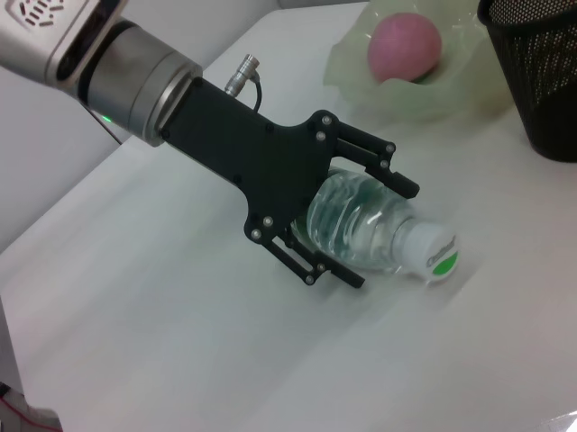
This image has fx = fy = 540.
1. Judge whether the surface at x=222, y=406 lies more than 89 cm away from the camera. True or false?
false
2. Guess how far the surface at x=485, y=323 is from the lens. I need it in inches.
roughly 11.8 in
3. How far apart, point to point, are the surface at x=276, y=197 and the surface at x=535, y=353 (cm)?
roughly 15.5 cm
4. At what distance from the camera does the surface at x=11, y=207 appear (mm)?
roughly 812 mm
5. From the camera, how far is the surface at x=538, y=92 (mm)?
roughly 323 mm
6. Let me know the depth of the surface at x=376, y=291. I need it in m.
roughly 0.360 m
